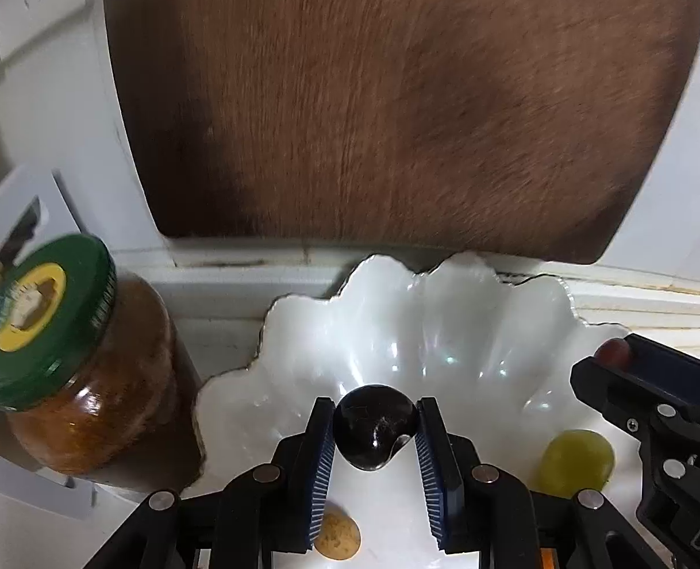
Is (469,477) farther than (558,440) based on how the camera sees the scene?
No

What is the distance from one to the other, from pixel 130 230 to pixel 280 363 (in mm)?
154

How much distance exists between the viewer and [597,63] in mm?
101

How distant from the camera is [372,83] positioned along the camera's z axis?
0.125 meters

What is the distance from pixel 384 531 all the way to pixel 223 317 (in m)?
0.192

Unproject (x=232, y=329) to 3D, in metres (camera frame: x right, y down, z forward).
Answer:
(-0.092, 0.033, 0.264)

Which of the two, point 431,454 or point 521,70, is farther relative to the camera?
point 521,70

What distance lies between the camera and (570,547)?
0.046 metres

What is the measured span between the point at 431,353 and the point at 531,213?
0.113 meters

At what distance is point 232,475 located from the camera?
0.147m

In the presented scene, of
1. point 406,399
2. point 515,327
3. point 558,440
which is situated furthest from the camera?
point 515,327

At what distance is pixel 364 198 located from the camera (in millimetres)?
167

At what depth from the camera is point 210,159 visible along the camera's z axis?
15.1 centimetres

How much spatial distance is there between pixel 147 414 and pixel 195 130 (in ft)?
0.405

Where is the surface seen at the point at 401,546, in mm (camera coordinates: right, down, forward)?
(27, 146, 158)

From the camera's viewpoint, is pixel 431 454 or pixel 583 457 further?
pixel 583 457

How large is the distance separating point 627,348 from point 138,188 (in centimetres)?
28.2

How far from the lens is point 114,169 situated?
0.597 feet

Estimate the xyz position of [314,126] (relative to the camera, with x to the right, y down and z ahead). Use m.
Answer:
(-0.016, -0.068, 0.141)

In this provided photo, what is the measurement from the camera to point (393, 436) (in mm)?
102

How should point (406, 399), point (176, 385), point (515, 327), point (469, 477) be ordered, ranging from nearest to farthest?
1. point (469, 477)
2. point (406, 399)
3. point (176, 385)
4. point (515, 327)

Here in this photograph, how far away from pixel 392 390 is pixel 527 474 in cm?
14.1

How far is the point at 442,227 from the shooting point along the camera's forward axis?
176 millimetres
